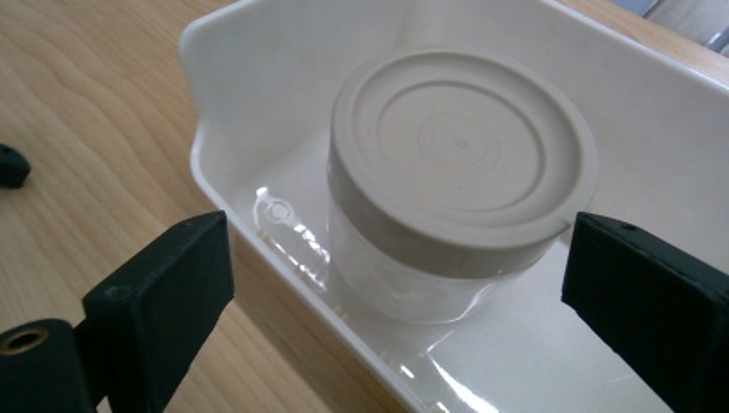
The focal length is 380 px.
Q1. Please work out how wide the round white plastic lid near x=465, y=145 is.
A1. 7.7 centimetres.

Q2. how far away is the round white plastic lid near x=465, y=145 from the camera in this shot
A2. 11.7 centimetres.

